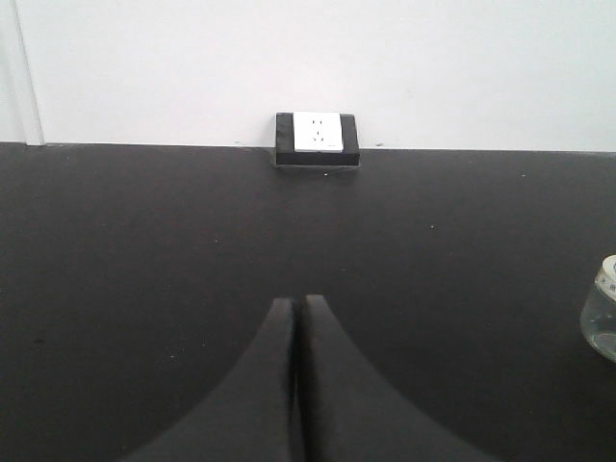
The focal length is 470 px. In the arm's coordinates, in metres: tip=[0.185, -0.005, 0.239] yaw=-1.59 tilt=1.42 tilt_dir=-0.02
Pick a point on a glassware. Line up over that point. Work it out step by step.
Glassware: at (603, 318)
Going straight down, the gripper lands: below the picture
Error right in the picture ≈ 0.286 m
Error up in the picture ≈ 0.229 m
Picture right, in the arm's axes = (cos(yaw), sin(yaw)) = (cos(-1.59), sin(-1.59)) = (-0.019, -1.000)
Picture up, in the arm's axes = (-sin(yaw), cos(yaw)) = (1.000, -0.019)
Move = error right × picture right + error up × picture up = 0.286 × (-0.019, -1.000) + 0.229 × (1.000, -0.019) = (0.224, -0.290) m
Target = tip + move = (0.185, -0.005) + (0.224, -0.290) = (0.409, -0.295) m
Length of the move = √(0.224² + (-0.290)²) = 0.366 m
Already lined up (within 0.02 m)? 0.366 ≥ 0.02, so no
